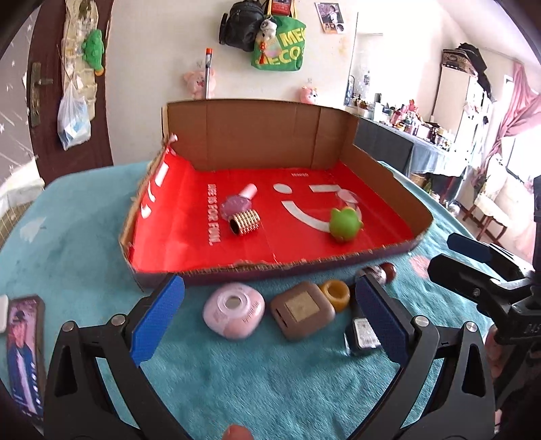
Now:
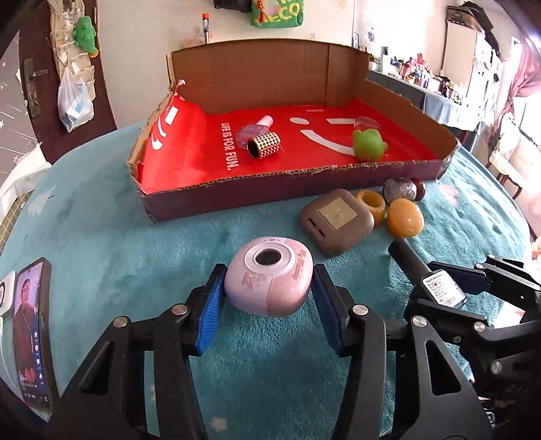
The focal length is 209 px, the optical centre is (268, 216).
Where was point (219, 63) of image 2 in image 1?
[212, 120]
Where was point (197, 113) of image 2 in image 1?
[187, 170]
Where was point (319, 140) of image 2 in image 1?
[298, 215]
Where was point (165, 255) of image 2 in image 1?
hidden
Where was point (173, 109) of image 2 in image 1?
[164, 166]
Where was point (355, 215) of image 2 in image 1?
[317, 309]
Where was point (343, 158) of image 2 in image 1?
[318, 236]
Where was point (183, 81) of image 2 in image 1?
[175, 137]
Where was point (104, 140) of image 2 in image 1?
[97, 176]
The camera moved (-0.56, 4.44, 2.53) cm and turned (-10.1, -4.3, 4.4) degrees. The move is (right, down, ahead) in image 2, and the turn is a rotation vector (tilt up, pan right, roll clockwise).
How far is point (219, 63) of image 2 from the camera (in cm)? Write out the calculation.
In image 1: (212, 120)
Lens distortion: too large to triangulate
Depth by eye ≈ 27.9 cm
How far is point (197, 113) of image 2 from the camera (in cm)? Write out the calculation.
In image 1: (187, 170)
Lens distortion: too large to triangulate
Depth by eye ≈ 30.2 cm
